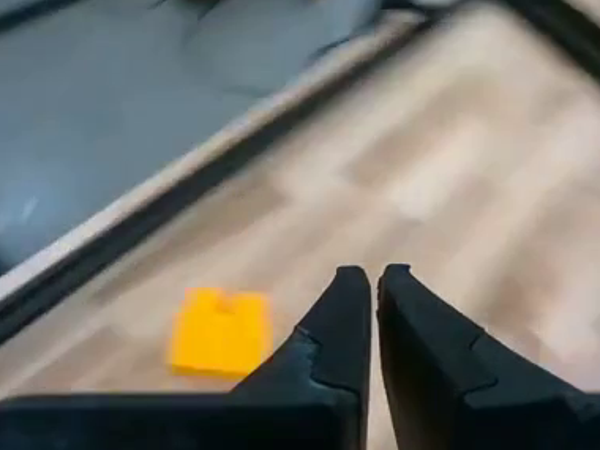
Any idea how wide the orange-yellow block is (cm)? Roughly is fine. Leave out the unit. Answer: 6
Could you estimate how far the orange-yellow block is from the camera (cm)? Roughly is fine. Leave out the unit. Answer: 35
